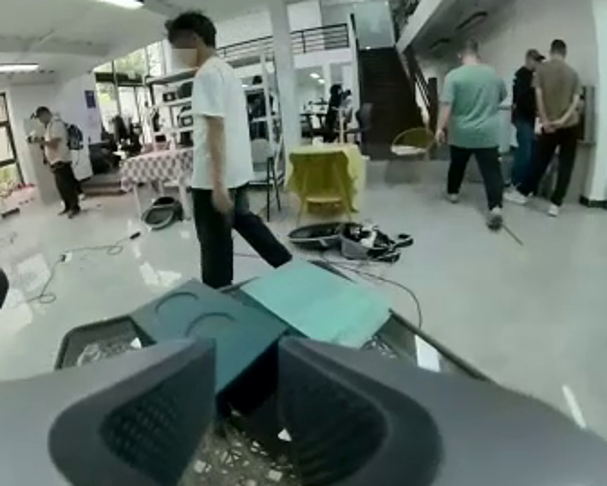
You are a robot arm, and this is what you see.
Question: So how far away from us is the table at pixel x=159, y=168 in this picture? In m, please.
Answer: 2.65 m

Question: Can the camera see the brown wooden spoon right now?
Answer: no

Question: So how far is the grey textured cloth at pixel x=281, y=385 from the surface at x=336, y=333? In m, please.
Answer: I don't see the grey textured cloth anywhere in the frame.

